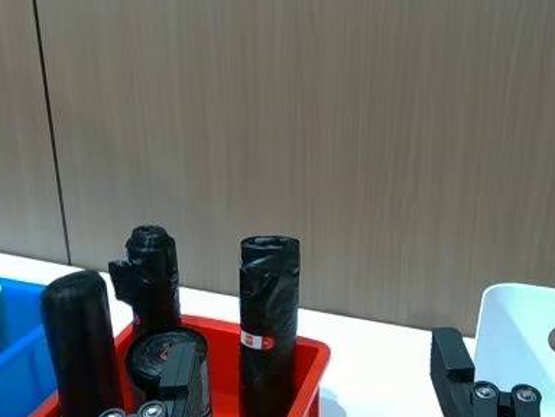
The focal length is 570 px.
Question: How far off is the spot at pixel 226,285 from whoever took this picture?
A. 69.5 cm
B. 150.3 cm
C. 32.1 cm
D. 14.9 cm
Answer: A

